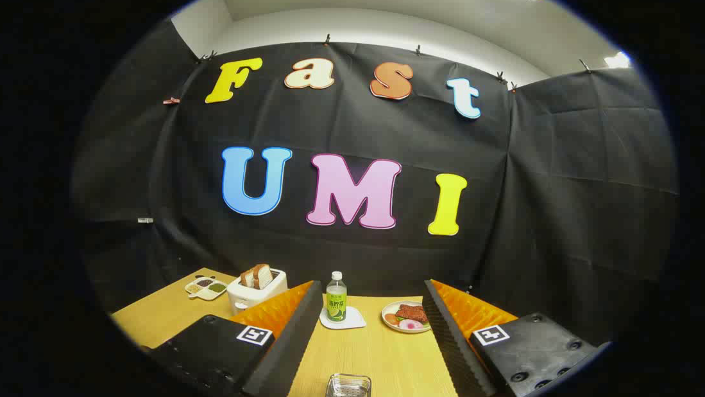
Q1. Is the spot at pixel column 493, row 102 farther from the camera than the green-labelled bottle at column 336, row 297? Reply YES or NO.
A1. YES

Q2. Quick sanity check: the small white plate at column 406, row 317 more than 30 cm out from the camera? Reply YES or NO.
A2. YES

Q3. depth from camera for the spot at pixel column 399, row 194
[centimetres]
A3. 85.9

Q4. In this picture, how far from the camera is the spot at pixel column 405, row 198 in centimetres?
A4. 86.1

Q5. Is the spot at pixel column 328, row 347 nearer than 20 cm to the camera or not? Reply YES or NO.
A5. NO

Q6. Which of the two, the spot at pixel column 500, row 212 or the spot at pixel column 317, row 354, is further from the camera?
A6. spot at pixel column 500, row 212

Q7. What is the depth value of the spot at pixel column 411, row 103 in centimetres?
A7. 84.0

Q8. Measure how far the green-labelled bottle at column 336, row 297 and the spot at pixel column 328, row 347 are from each other. [centimetres]
A8. 18.6

